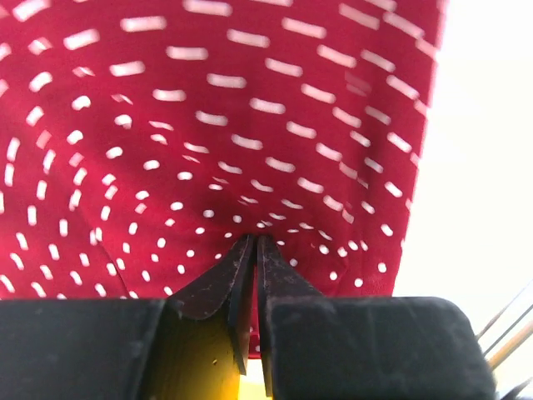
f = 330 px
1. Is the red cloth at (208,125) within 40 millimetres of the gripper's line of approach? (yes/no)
No
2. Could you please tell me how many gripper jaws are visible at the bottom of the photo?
There are two gripper jaws visible.
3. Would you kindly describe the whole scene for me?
A red item with a pattern of small white dashes fills most of the view, gathered into folds near the tips of a dark gripper. The surface to the right is bright white, and a few thin, blurry objects can be seen in the lower right corner.
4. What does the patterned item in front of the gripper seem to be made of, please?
It seems to be made of fabric.
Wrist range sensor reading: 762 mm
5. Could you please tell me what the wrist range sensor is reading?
The wrist range sensor is reading 762 mm.
